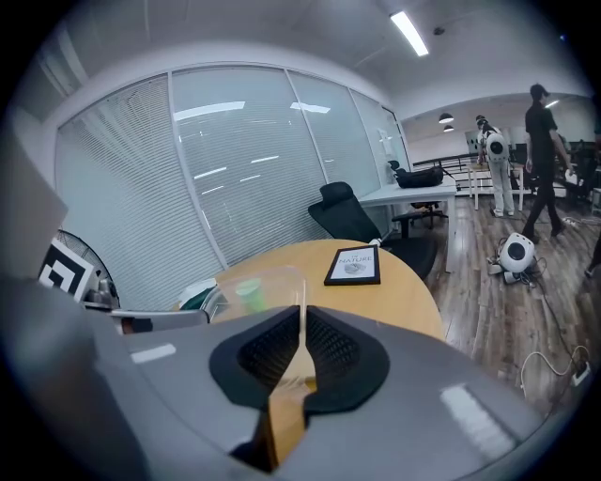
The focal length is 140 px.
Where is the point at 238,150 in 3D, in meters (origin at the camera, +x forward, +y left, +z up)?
(0.874, 0.463, 0.621)

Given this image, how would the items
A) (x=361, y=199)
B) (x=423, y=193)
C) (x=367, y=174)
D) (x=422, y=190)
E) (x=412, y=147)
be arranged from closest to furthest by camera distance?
(x=423, y=193), (x=422, y=190), (x=361, y=199), (x=367, y=174), (x=412, y=147)

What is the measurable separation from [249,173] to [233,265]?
66.2cm

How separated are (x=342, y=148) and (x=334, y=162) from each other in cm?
25.8

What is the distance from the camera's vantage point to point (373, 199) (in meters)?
1.321

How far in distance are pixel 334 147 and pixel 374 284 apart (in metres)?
1.512

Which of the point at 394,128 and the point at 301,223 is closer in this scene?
the point at 301,223

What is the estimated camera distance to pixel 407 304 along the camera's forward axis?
0.233 metres

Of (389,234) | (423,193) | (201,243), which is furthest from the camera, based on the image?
(389,234)

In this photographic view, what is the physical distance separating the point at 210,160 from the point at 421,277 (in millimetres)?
1454

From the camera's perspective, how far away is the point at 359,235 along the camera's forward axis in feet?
3.600

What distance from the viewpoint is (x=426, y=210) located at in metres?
1.846

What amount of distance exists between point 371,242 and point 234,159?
4.026 feet

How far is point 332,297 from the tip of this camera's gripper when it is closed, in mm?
264

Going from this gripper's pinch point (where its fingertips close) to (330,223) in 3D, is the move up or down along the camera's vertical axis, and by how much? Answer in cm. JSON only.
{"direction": "up", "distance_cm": 16.2}

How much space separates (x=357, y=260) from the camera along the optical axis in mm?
438

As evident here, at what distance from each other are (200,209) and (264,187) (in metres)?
0.468

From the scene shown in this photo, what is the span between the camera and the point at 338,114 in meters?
1.394

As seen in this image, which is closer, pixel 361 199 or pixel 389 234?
pixel 361 199

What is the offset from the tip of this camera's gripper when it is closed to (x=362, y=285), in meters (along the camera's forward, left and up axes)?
(0.232, -0.162, -0.070)

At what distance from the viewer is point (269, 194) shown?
1028 mm

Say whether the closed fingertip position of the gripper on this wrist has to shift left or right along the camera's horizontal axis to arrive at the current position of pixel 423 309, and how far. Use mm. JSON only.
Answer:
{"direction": "right", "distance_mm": 238}

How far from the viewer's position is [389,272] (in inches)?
13.41

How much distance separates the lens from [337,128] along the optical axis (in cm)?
138.5

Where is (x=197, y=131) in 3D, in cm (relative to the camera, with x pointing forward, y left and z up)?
(70.2, 71.9, 72.9)

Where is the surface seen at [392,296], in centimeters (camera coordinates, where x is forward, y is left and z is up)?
(26.9, -19.7, -13.0)
